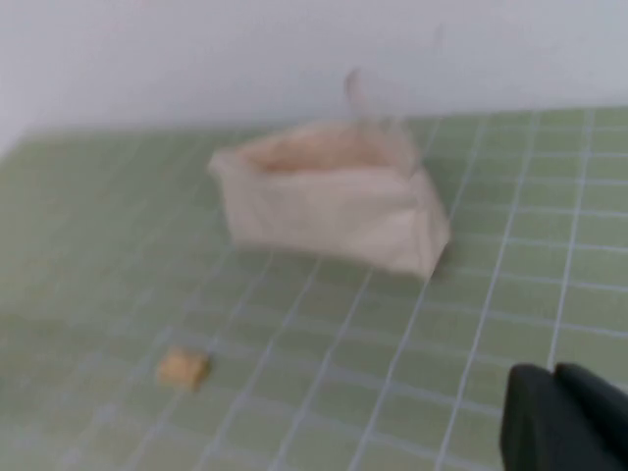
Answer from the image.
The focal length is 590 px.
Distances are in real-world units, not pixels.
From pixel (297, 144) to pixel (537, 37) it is 10.2 in.
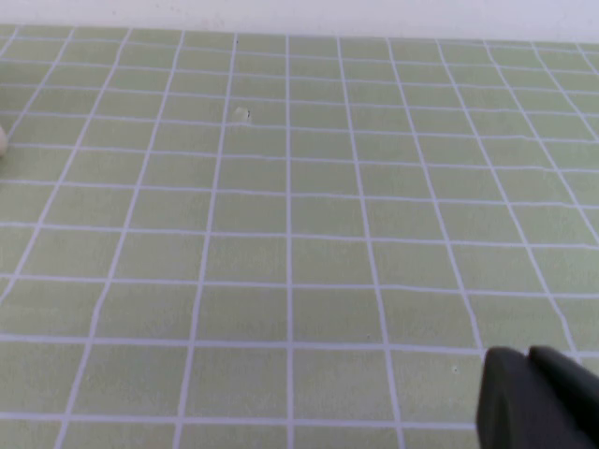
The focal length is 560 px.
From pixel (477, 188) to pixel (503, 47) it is 10.0 in.
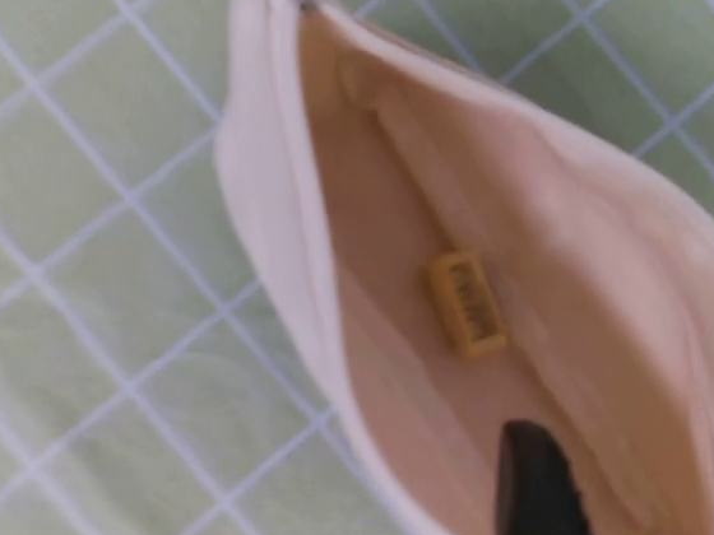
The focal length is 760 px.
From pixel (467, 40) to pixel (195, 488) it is 7.4 in.
